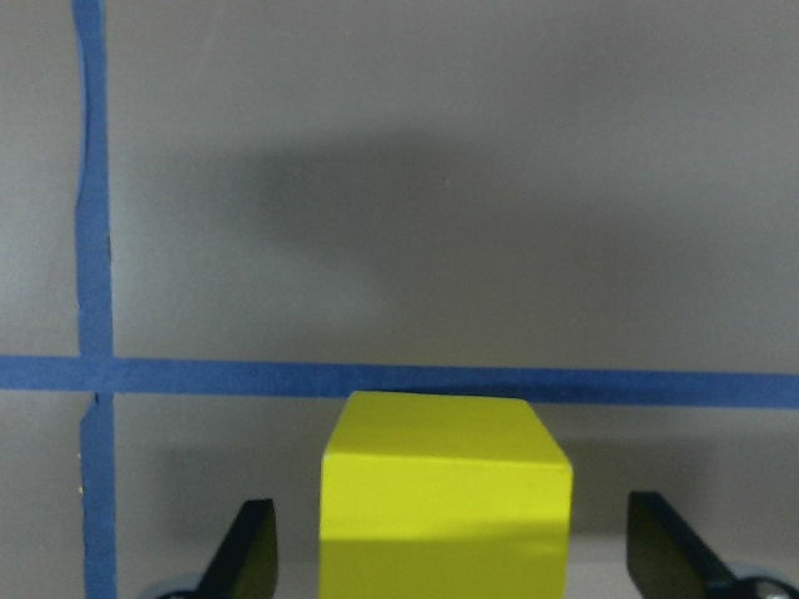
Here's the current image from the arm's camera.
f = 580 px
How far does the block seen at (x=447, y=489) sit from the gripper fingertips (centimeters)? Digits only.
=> 5.2
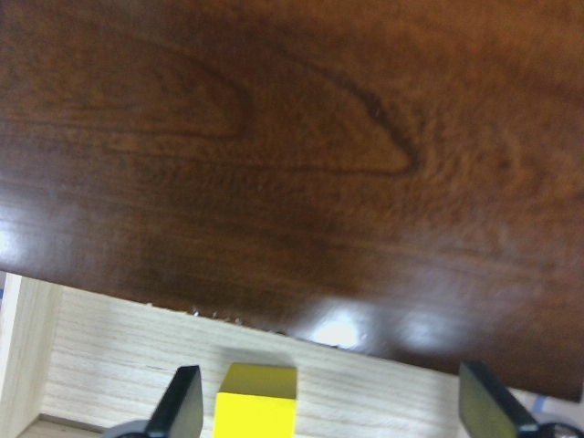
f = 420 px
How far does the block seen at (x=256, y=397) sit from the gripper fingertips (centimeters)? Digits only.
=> 11.4
